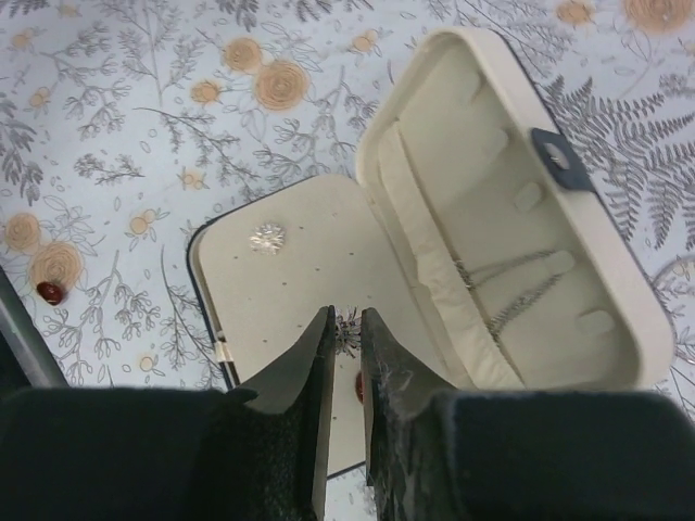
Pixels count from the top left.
Input: Which of these two is further from the camera: pixel (34, 186), pixel (500, 218)?
Output: Pixel (34, 186), by depth.
Input: Does pixel (386, 392) sit beyond the 20 cm mark from the camera? True or false?
Output: false
Input: Which is nearer to us in this shot, pixel (153, 226) or pixel (590, 299)?
Output: The closer one is pixel (590, 299).
Input: Which is the far one, pixel (463, 174) or pixel (55, 32)?
Output: I'd go with pixel (55, 32).
Input: Now find how far pixel (386, 392) is from pixel (55, 32). Measure in centimeters. A rough figure will do.
Output: Somewhere around 41 cm.
Input: Please give distance of pixel (463, 174) from pixel (34, 186). Measure in centimeters. A rough figure will do.
Output: approx 30 cm
